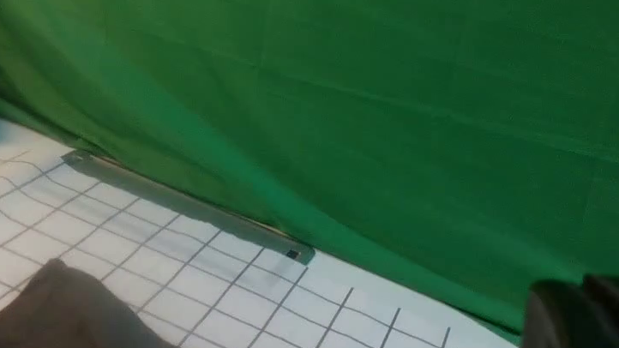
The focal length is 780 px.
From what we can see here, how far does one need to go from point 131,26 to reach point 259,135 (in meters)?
0.174

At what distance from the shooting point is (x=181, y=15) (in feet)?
2.515

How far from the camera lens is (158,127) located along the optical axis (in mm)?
804

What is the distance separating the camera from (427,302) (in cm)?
77.0

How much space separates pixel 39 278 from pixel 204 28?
0.955ft

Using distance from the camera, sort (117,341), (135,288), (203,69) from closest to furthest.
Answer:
(117,341), (135,288), (203,69)

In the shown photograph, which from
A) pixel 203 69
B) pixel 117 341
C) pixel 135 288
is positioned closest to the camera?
pixel 117 341

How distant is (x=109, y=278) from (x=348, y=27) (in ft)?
1.015

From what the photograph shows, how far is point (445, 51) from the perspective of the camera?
0.690 metres

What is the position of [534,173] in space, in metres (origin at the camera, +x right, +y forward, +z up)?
(0.201, 0.699, 0.001)

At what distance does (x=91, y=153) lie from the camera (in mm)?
855

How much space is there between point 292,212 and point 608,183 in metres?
0.295

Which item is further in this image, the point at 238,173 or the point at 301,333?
the point at 238,173

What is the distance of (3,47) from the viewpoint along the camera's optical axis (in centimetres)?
84.8

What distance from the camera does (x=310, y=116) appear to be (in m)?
0.752

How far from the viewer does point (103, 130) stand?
0.837 meters

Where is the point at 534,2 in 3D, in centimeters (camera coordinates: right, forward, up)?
(18.9, 65.3, 14.5)

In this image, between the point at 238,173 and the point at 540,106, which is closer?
the point at 540,106

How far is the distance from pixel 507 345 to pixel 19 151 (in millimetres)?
531

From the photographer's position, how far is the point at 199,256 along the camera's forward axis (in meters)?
0.744

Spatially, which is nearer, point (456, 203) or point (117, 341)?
point (117, 341)

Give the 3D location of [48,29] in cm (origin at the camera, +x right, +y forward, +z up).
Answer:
(-27.9, 82.1, 15.4)

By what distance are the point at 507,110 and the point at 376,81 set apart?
0.120 meters
